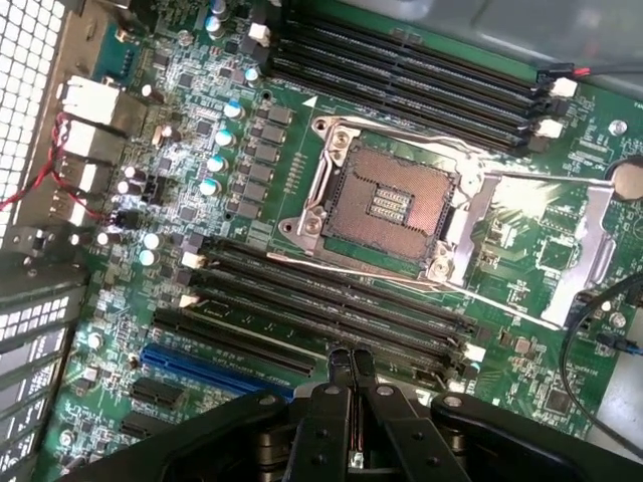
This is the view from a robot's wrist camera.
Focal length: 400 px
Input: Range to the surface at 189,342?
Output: About 217 millimetres
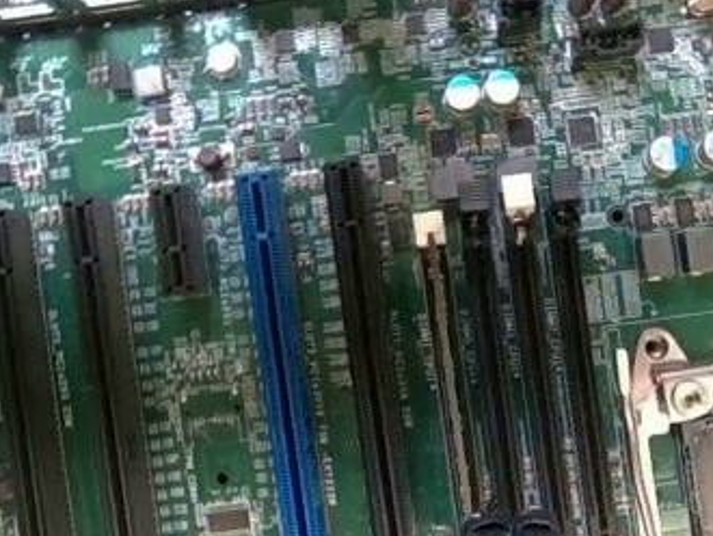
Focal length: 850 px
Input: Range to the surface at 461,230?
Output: About 197 millimetres
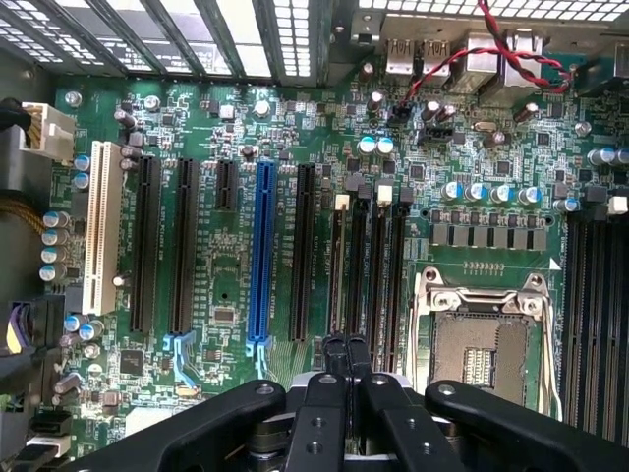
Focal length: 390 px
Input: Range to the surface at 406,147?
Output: About 204 millimetres
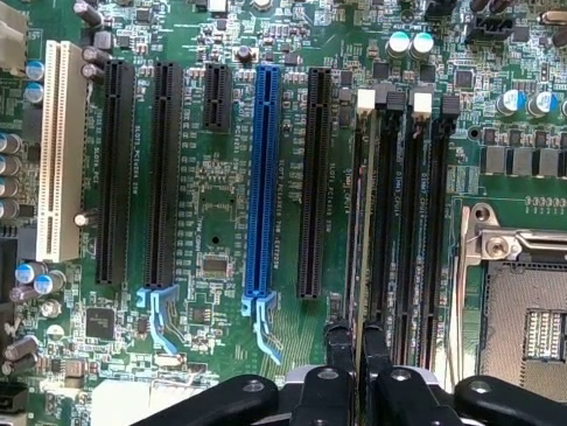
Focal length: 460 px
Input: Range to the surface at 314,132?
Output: About 181 millimetres
